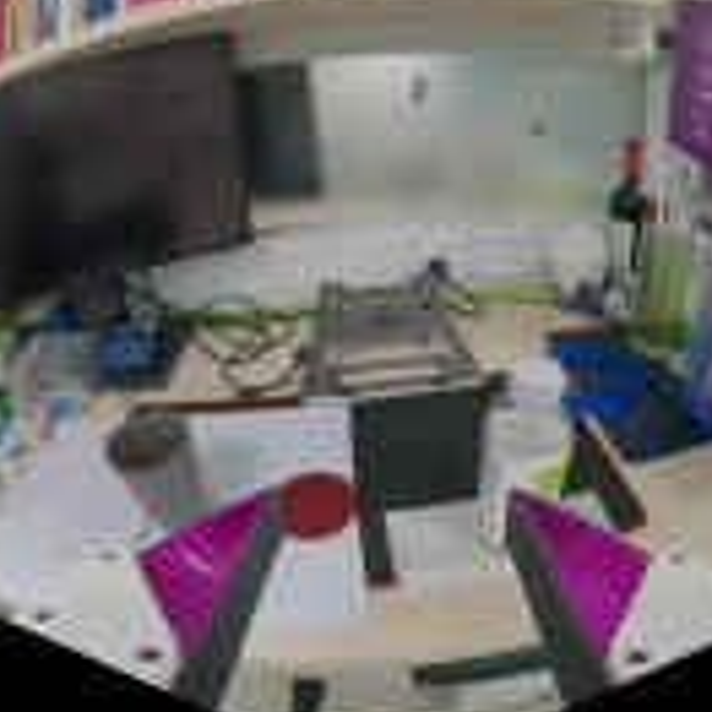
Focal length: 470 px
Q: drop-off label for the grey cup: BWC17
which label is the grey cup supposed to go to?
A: BWC17
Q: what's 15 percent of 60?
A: 15 percent of 60 is 9.
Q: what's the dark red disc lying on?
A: The dark red disc is on a white sheet of paper.
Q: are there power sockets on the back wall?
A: Yes, there are.
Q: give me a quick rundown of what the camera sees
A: It's a cluttered desk seen from above a gripper with two magenta-lined fingers. A grey cup, a dark red disc and a white-capped bottle are at the front, with a grey metal stand and loose black cables behind them. A dark monitor is at the left, and wall sockets run along the back.
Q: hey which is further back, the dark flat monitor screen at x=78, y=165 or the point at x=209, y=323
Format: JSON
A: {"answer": "point at x=209, y=323"}
